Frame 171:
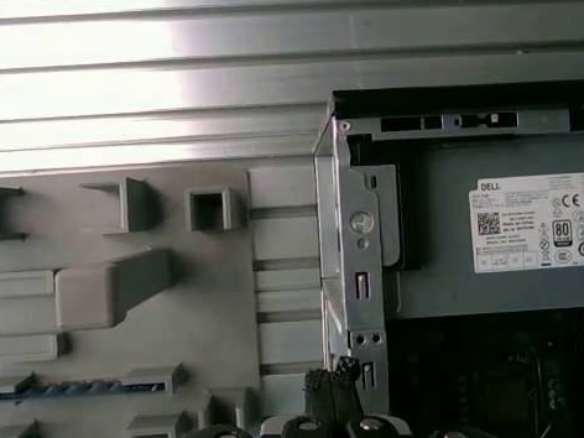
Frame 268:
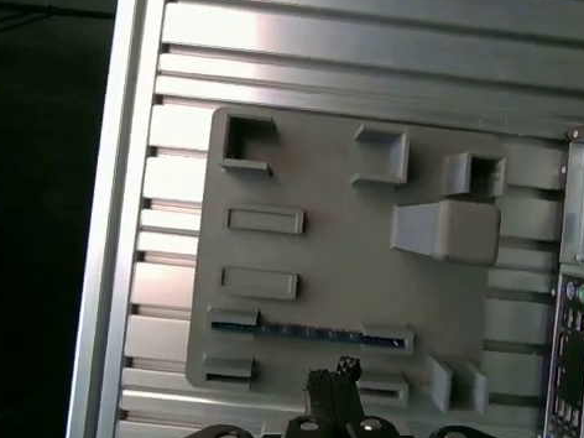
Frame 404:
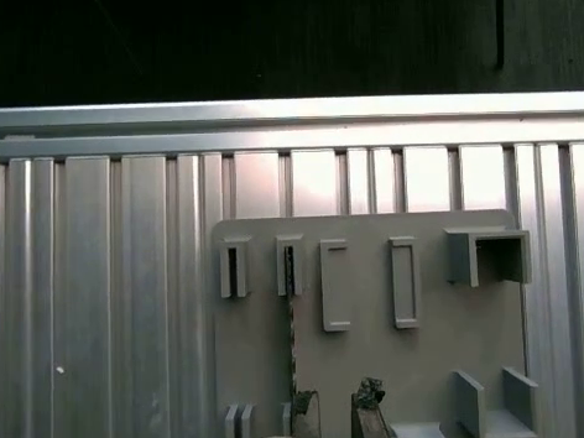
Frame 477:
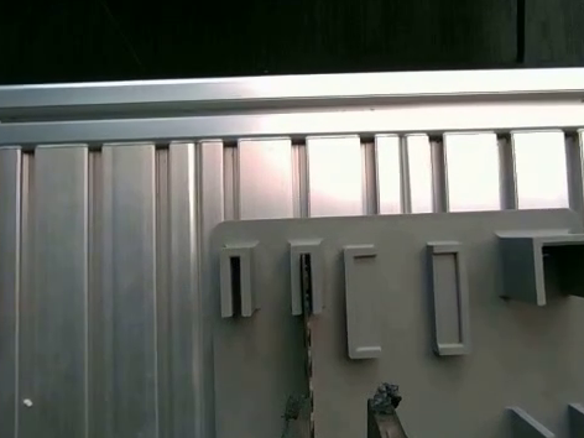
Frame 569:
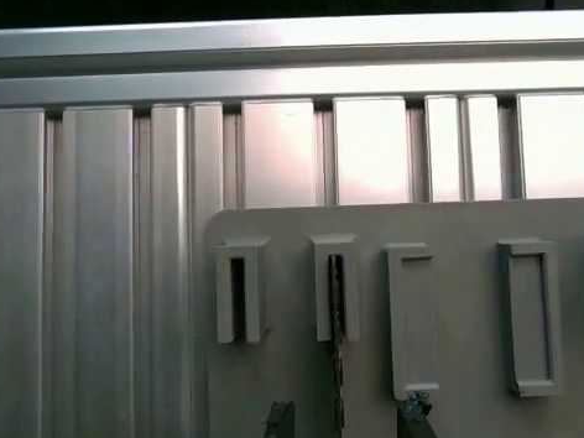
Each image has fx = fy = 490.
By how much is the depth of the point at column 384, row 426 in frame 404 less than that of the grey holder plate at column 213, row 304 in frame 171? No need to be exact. 9 inches
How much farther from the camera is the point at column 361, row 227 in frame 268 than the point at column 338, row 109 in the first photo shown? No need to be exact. 6 inches
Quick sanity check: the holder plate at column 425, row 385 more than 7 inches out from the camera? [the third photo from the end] yep
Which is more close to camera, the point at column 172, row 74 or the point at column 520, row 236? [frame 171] the point at column 520, row 236
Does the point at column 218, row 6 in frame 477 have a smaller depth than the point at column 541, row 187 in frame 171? nope
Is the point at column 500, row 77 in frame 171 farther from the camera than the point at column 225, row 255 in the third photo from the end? yep
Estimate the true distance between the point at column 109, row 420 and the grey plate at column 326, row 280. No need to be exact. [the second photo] 8 inches
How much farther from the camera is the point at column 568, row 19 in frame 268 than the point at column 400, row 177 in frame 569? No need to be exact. 6 inches
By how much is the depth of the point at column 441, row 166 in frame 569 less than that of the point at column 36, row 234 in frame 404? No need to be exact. 5 inches
